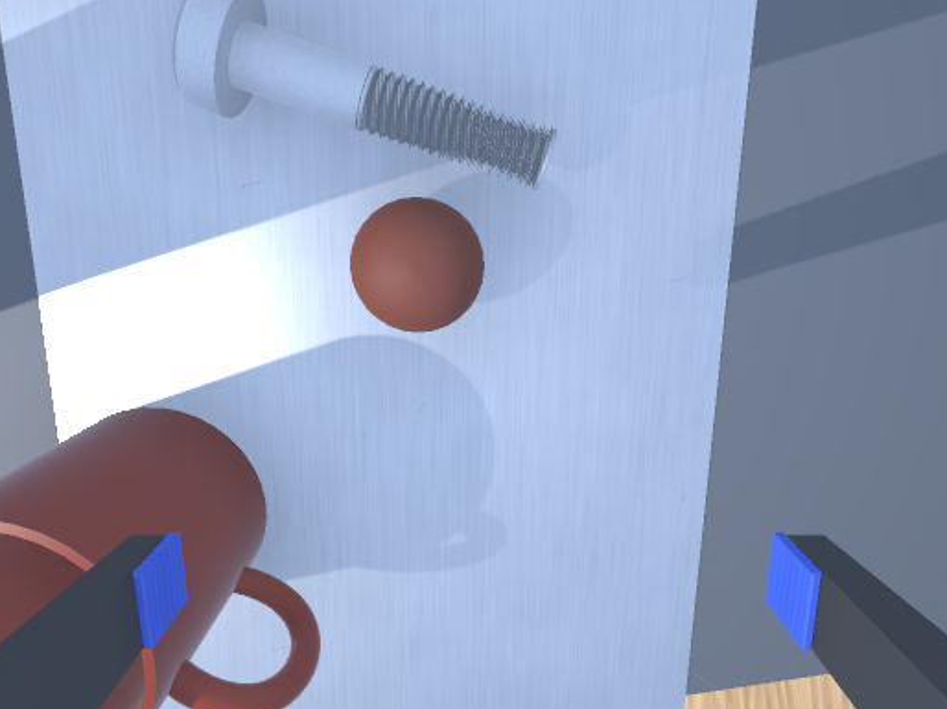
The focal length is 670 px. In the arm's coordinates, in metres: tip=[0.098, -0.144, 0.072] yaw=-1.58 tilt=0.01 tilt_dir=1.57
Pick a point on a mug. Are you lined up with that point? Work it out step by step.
Mug: pixel (81, 520)
Going straight down, the gripper lands at: (477, 382)
Offset right in the picture ≈ -0.102 m
Offset up in the picture ≈ -0.016 m
Picture right, in the arm's axes = (cos(yaw), sin(yaw)) = (cos(-1.58), sin(-1.58)) = (-0.009, -1.000)
Picture up, in the arm's axes = (-sin(yaw), cos(yaw)) = (1.000, -0.009)
Move = offset right × picture right + offset up × picture up = -0.102 × (-0.009, -1.000) + (-0.016) × (1.000, -0.009) = (-0.015, 0.102) m
Target = tip + move = (0.098, -0.144) + (-0.015, 0.102) = (0.083, -0.042) m
Distance to move = √((-0.015)² + 0.102²) = 0.103 m
Lined up (within 0.02 m)? 0.103 ≥ 0.02, so no
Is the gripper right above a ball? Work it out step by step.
Ball: pixel (417, 264)
Going straight down, the gripper lands at: (477, 382)
Offset right in the picture ≈ -0.017 m
Offset up in the picture ≈ 0.047 m
Picture right, in the arm's axes = (cos(yaw), sin(yaw)) = (cos(-1.58), sin(-1.58)) = (-0.009, -1.000)
Picture up, in the arm's axes = (-sin(yaw), cos(yaw)) = (1.000, -0.009)
Move = offset right × picture right + offset up × picture up = -0.017 × (-0.009, -1.000) + 0.047 × (1.000, -0.009) = (0.047, 0.017) m
Target = tip + move = (0.098, -0.144) + (0.047, 0.017) = (0.145, -0.127) m
Distance to move = √(0.047² + 0.017²) = 0.050 m
Lined up (within 0.02 m)? 0.050 ≥ 0.02, so no
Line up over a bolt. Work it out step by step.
Bolt: pixel (332, 85)
Going straight down, the gripper lands at: (477, 382)
Offset right in the picture ≈ -0.042 m
Offset up in the picture ≈ 0.098 m
Picture right, in the arm's axes = (cos(yaw), sin(yaw)) = (cos(-1.58), sin(-1.58)) = (-0.009, -1.000)
Picture up, in the arm's axes = (-sin(yaw), cos(yaw)) = (1.000, -0.009)
Move = offset right × picture right + offset up × picture up = -0.042 × (-0.009, -1.000) + 0.098 × (1.000, -0.009) = (0.098, 0.041) m
Target = tip + move = (0.098, -0.144) + (0.098, 0.041) = (0.196, -0.103) m
Distance to move = √(0.098² + 0.041²) = 0.106 m
Lined up already (within 0.02 m)? 0.106 ≥ 0.02, so no
